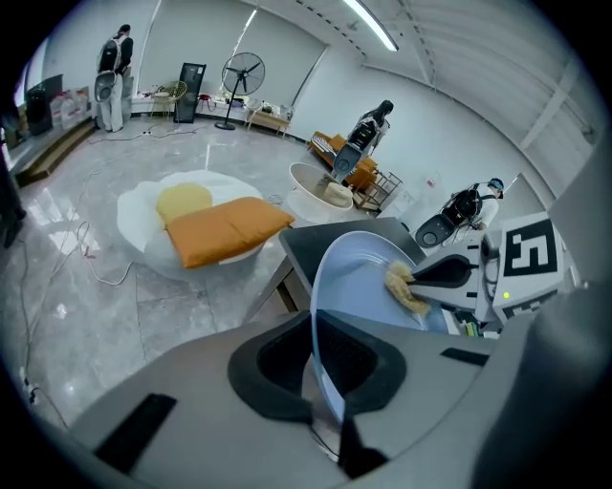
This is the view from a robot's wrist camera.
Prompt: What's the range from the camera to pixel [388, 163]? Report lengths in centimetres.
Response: ~253 centimetres.

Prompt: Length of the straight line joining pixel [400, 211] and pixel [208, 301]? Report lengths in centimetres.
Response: ~286 centimetres.

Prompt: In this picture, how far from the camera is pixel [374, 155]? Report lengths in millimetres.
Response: ~2696 millimetres.

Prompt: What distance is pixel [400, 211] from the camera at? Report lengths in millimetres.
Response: ~2282 millimetres.

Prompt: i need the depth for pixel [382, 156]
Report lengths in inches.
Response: ~101 inches.

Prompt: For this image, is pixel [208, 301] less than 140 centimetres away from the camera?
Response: Yes.

